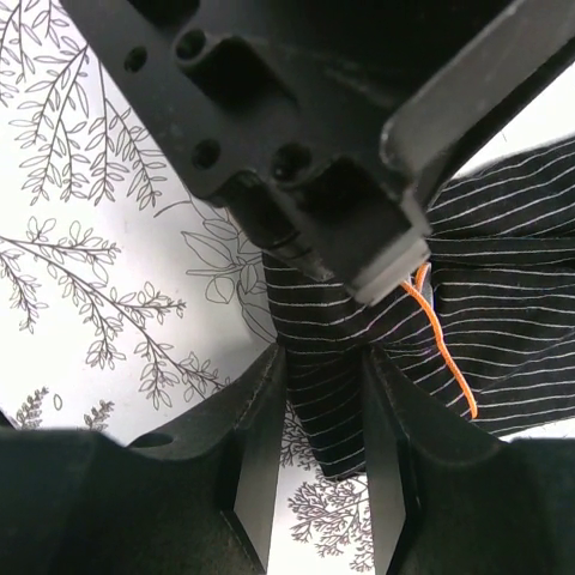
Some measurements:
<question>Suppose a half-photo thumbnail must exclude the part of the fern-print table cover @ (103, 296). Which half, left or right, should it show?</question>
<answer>right</answer>
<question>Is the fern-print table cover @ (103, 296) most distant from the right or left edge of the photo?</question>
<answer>right</answer>
